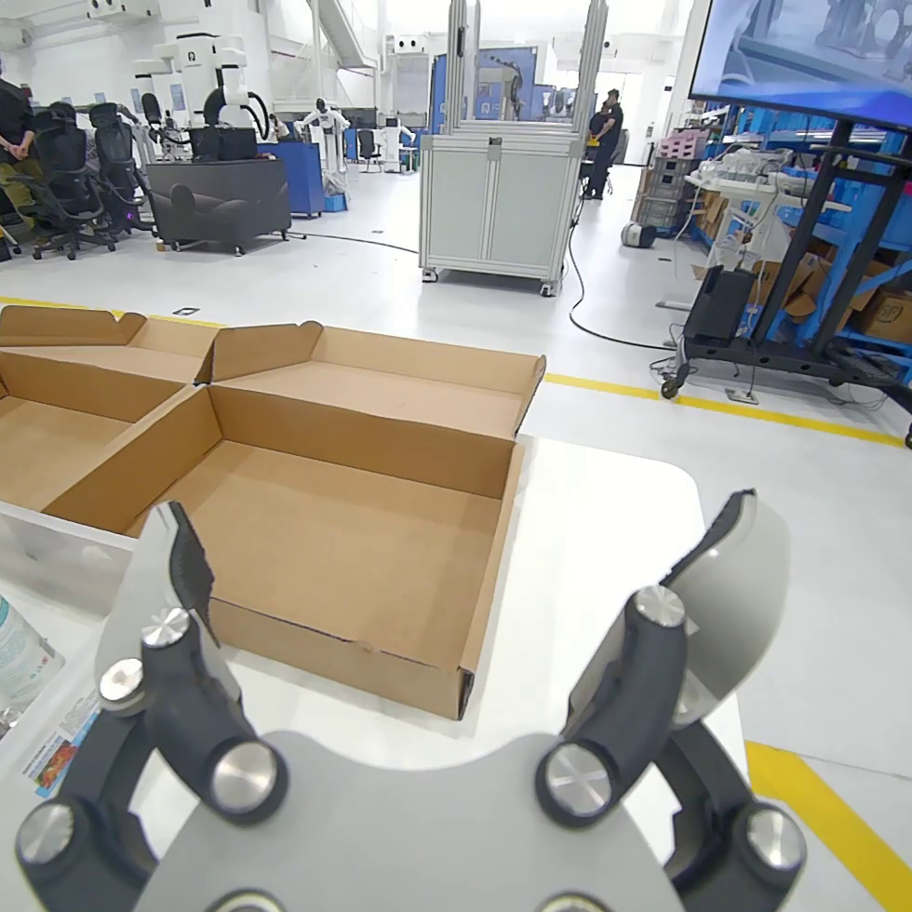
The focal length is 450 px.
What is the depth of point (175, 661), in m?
0.076
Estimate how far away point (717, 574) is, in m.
0.084
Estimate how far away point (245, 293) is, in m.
2.618
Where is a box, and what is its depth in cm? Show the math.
Pixel: (899, 315)
Opposite edges: (893, 341), (904, 290)
Span in the image = √((904 - 893)² + (341 - 290)²) = 52 px
Real span ≈ 19.4 cm
Distance from the camera = focal length · real span / span in the image = 450 · 19.4 / 52 = 167.9 cm
